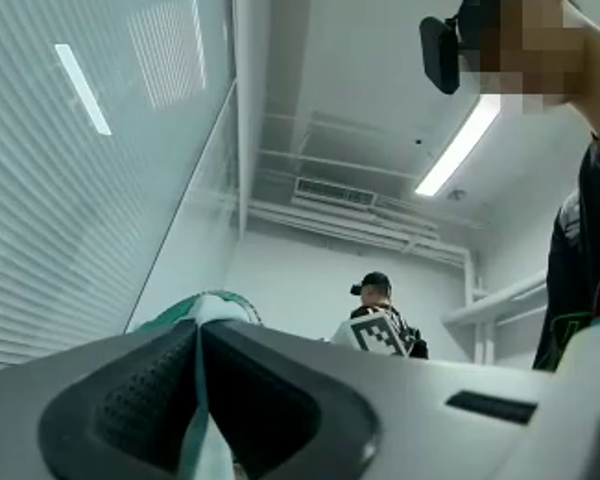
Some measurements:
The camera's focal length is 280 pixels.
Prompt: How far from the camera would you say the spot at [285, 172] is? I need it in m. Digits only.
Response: 3.22

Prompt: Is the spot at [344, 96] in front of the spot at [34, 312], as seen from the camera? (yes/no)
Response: no

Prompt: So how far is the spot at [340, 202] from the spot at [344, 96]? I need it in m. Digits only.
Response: 1.12

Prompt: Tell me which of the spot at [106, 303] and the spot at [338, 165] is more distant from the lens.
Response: spot at [338, 165]

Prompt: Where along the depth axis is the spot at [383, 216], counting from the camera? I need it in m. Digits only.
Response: 3.32

